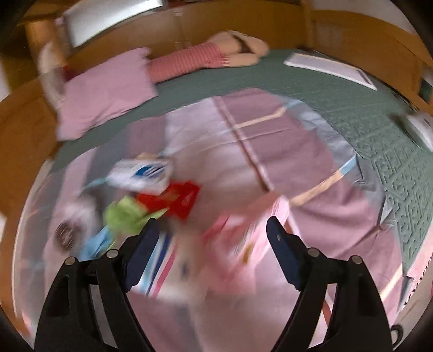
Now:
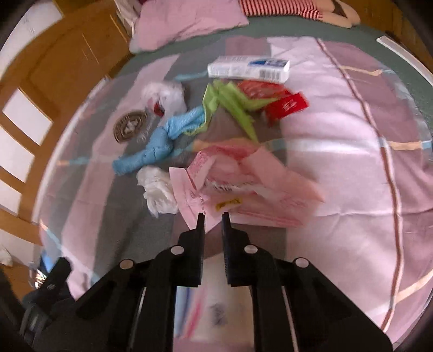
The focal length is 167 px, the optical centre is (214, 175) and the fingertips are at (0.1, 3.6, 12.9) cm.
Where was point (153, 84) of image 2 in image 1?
[70, 205]
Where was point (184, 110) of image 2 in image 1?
[98, 227]
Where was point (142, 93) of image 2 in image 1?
[65, 210]
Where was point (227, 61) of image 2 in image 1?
[121, 171]
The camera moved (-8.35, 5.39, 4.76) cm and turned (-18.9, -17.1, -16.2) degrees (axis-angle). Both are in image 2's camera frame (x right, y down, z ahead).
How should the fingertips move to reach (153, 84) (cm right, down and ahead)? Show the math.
Match in image 1: (70, 205)
Lens distortion: too large to triangulate
Estimated depth ≈ 22.6 cm
Right of the camera ≈ -9.8 cm
Down from the camera ≈ -14.6 cm
From the fingertips = (right, down, depth) − fingertips = (-9.8, -14.6, 22.6) − (0.1, 3.6, 12.9) = (-9.9, -18.2, 9.7) cm
If I closed now, would that point be between the fingertips? no
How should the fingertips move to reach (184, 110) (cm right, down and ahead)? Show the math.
Match in image 1: (98, 227)
Lens distortion: too large to triangulate
Estimated depth ≈ 24.3 cm
Right of the camera ≈ -4.7 cm
Down from the camera ≈ -10.1 cm
From the fingertips = (right, down, depth) − fingertips = (-4.7, -10.1, 24.3) − (0.1, 3.6, 12.9) = (-4.8, -13.7, 11.4) cm
If I closed now, would that point be between the fingertips? no
